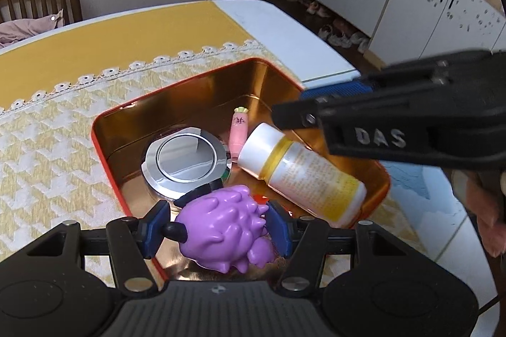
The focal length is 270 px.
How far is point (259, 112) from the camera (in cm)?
29.7
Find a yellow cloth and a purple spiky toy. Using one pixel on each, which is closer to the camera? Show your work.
Yellow cloth: pixel (65, 55), depth ≈ 34.9 cm
Purple spiky toy: pixel (224, 225), depth ≈ 13.4 cm
Compare the depths: 13.4 < 34.9
Closer: purple spiky toy
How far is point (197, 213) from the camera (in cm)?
14.0
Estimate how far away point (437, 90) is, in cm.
7.9
